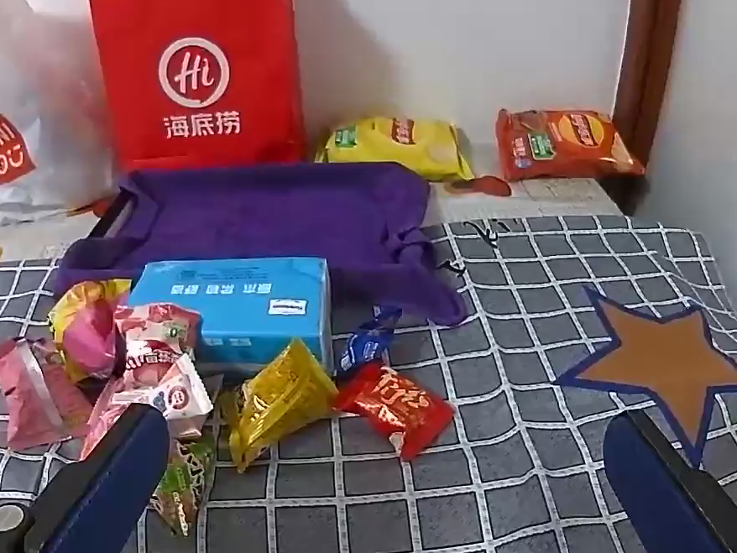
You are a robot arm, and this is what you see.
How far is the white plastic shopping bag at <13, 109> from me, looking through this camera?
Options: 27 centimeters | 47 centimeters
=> 47 centimeters
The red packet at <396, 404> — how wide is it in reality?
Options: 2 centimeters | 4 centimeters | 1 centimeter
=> 4 centimeters
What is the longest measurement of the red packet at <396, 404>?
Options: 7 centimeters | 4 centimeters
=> 7 centimeters
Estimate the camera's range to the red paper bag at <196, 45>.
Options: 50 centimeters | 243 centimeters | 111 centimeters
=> 50 centimeters
